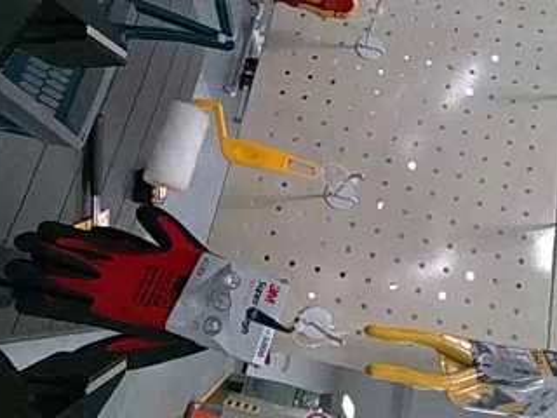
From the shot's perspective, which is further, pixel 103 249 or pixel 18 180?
pixel 18 180

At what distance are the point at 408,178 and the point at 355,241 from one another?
99mm

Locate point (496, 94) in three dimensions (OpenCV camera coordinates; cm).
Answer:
(27.9, -14.7, 45.6)

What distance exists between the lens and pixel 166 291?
0.329m

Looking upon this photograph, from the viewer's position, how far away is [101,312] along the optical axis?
1.057 feet

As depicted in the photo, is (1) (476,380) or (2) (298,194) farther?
(2) (298,194)

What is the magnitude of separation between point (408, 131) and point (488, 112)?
109mm

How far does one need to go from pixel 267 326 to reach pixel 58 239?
0.679 ft

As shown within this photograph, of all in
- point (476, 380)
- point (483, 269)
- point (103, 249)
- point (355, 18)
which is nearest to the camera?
point (476, 380)

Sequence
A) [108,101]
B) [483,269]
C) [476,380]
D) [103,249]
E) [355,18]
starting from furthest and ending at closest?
[108,101], [355,18], [483,269], [103,249], [476,380]

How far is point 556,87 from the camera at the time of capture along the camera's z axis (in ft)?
1.494

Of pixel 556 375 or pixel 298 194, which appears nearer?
pixel 556 375

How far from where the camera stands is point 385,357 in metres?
0.394

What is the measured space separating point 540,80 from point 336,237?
342 millimetres

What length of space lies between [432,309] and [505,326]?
8.5cm

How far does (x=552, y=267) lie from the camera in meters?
0.406

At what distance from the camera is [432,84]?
0.463 m

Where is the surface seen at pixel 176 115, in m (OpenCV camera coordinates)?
(-0.094, -0.087, 0.361)

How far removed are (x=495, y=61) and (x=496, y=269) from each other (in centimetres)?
27.1

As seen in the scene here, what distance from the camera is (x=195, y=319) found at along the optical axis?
315mm

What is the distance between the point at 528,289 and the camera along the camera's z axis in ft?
1.319

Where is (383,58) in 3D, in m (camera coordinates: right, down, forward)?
(0.136, -0.194, 0.473)

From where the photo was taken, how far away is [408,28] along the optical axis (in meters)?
0.482
